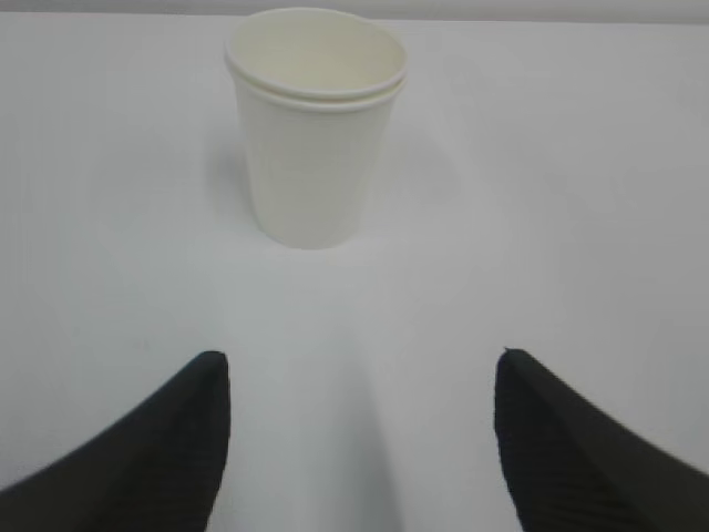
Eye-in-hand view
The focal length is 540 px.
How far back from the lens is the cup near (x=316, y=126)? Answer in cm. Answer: 20.4 centimetres
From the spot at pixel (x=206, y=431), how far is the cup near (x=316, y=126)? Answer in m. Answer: 0.130 metres
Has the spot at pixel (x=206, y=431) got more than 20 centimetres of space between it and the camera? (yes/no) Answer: no
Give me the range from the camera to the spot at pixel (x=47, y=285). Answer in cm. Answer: 22.6 centimetres
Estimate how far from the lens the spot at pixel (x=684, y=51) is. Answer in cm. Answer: 47.2 centimetres
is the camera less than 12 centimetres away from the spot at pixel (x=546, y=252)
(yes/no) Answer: no
